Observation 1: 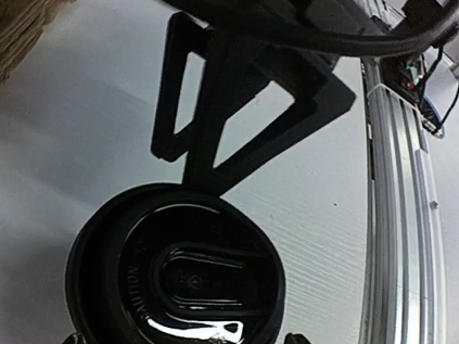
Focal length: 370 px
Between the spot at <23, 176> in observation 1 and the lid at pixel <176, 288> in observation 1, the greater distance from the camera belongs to the spot at <23, 176> in observation 1.
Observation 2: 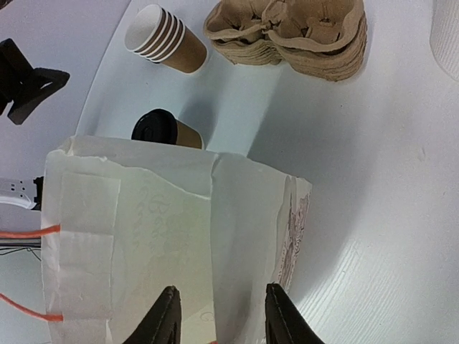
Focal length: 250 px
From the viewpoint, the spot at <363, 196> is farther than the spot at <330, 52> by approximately 57 mm.
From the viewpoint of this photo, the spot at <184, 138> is 349 mm away.
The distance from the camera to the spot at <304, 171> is 317 mm.
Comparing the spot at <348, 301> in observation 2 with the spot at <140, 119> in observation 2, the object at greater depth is the spot at <140, 119> in observation 2.
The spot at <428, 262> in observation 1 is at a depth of 356 mm.
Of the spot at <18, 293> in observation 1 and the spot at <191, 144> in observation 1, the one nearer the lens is the spot at <191, 144> in observation 1.
